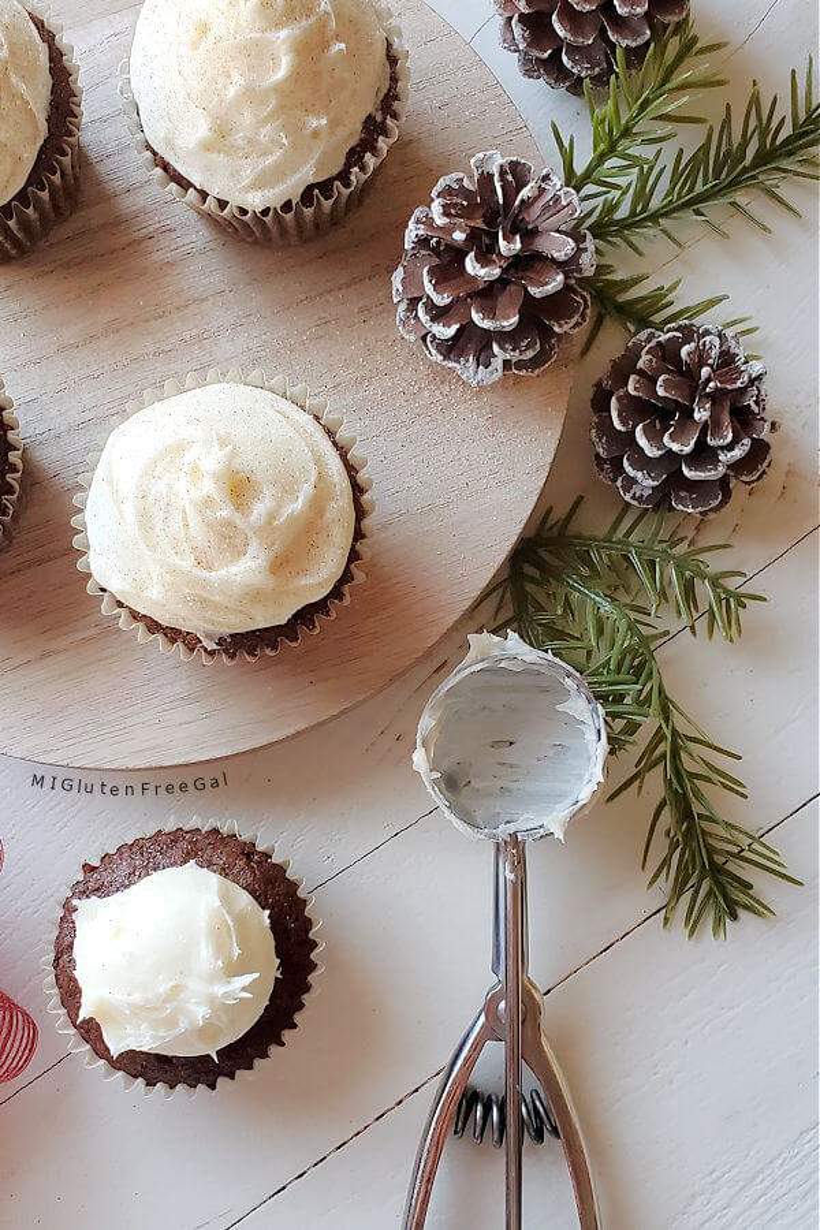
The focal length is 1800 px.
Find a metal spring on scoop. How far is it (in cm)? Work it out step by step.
Position in the image: (498, 1117)
Edge pixels: (455, 1113), (554, 1122)
Span in the image = √((554 − 455)² + (1122 − 1113)²) = 99 px
Actual span ≈ 2.5 cm
Depth = focal length × actual span ÷ span in the image = 1800 × 2.5 ÷ 99 = 45.5 cm
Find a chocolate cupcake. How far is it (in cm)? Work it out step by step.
Position in the image: (224, 517)
Edge pixels: (104, 607), (342, 429)
Span in the image = √((342 − 104)² + (607 − 429)²) = 297 px
Actual span ≈ 6.7 cm
Depth = focal length × actual span ÷ span in the image = 1800 × 6.7 ÷ 297 = 40.6 cm
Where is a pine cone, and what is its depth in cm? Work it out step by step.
Position in the image: (494, 271)
Edge pixels: (466, 380), (524, 161)
Span in the image = √((524 − 466)² + (380 − 161)²) = 227 px
Actual span ≈ 5.3 cm
Depth = focal length × actual span ÷ span in the image = 1800 × 5.3 ÷ 227 = 42.0 cm
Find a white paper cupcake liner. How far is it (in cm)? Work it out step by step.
Position in the image: (339, 439)
Edge pixels: (140, 641), (323, 401)
Span in the image = √((323 − 140)² + (641 − 401)²) = 302 px
Actual span ≈ 7.2 cm
Depth = focal length × actual span ÷ span in the image = 1800 × 7.2 ÷ 302 = 42.9 cm
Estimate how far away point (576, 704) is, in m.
0.429
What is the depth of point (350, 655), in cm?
43.6
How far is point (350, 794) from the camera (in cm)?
46.7
